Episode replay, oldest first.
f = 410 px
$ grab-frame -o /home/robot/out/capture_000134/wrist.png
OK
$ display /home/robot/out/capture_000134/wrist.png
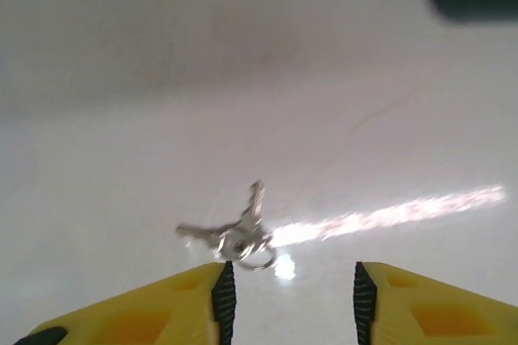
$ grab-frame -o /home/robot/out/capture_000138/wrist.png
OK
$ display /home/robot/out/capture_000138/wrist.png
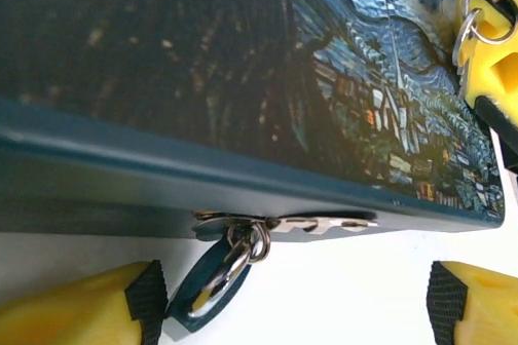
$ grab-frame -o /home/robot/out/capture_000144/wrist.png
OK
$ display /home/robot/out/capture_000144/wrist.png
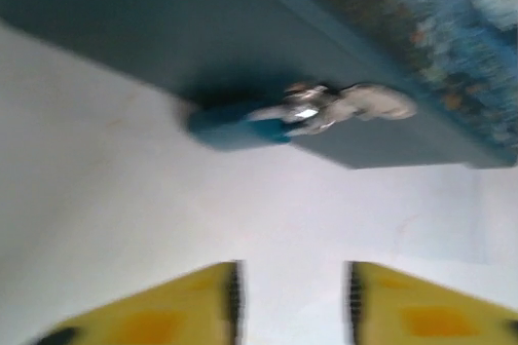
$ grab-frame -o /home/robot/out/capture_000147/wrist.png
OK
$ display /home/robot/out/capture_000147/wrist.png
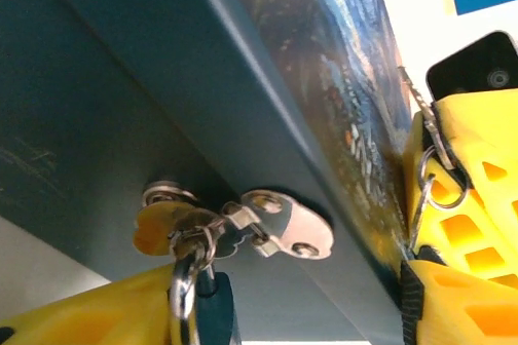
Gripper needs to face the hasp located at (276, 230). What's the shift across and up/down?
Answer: To point right at the hasp located at (276, 230), I need to shift 0.4 centimetres left and 1.9 centimetres up.
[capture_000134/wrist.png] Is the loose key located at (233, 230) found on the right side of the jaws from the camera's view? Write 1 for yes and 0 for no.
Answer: 0
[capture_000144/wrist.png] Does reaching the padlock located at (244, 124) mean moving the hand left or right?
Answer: The lateral correction needed for the padlock located at (244, 124) is to the left.
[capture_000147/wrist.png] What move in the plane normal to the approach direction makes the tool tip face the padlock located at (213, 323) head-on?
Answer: The planar move that aligns the end effector with the padlock located at (213, 323) is 1.7 centimetres left and 0.3 centimetres down.
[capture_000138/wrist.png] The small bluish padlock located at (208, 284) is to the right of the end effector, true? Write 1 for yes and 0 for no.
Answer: 0
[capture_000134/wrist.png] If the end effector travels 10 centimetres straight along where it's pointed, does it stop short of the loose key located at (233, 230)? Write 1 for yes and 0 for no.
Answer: 0
